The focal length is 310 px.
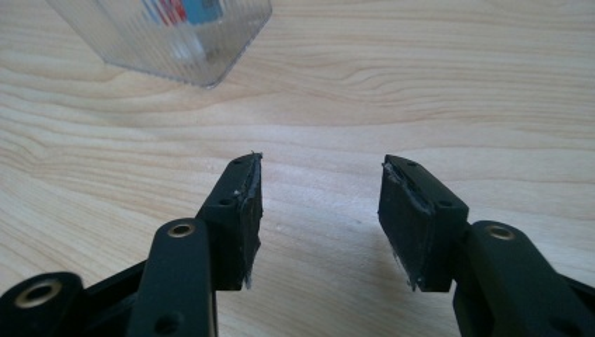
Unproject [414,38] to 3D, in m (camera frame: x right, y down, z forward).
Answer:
(0.067, -0.074, 0.173)

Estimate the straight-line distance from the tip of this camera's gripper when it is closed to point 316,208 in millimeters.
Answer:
21

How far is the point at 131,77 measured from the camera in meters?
0.196

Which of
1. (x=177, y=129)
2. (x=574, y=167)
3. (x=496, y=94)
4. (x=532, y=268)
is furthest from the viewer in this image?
(x=177, y=129)

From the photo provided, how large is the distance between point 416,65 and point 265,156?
94mm

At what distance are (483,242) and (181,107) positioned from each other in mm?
161

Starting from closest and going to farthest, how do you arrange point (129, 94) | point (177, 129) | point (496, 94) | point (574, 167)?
point (574, 167) → point (496, 94) → point (177, 129) → point (129, 94)

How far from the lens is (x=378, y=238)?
120 mm

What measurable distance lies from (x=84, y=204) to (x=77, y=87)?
9.5cm

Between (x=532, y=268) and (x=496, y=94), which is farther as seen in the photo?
(x=496, y=94)

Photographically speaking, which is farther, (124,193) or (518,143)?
(124,193)

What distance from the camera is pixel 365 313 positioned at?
10.8 centimetres

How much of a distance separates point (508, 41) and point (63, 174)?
248mm

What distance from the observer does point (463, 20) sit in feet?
0.570

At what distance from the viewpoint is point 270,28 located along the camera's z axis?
19.9 centimetres

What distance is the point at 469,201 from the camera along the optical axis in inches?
4.78

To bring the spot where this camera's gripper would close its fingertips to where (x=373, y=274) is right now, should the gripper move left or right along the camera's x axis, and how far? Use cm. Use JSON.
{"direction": "right", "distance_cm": 2.0}

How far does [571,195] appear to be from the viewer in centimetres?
11.6

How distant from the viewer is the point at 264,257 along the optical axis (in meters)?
0.124

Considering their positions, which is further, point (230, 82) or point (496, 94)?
point (230, 82)

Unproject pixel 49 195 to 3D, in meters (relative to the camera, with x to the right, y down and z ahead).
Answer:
(-0.129, 0.014, 0.157)

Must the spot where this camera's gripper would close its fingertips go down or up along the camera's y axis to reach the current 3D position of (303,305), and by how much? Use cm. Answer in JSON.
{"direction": "down", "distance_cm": 4.4}

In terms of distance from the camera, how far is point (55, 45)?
231 millimetres

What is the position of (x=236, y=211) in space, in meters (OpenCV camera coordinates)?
(-0.015, 0.010, 0.074)

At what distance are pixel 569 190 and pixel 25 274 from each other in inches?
9.14

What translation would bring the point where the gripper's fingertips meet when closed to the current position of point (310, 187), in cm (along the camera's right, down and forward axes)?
(-0.3, 0.2, 2.4)

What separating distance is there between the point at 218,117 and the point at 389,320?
0.412 feet
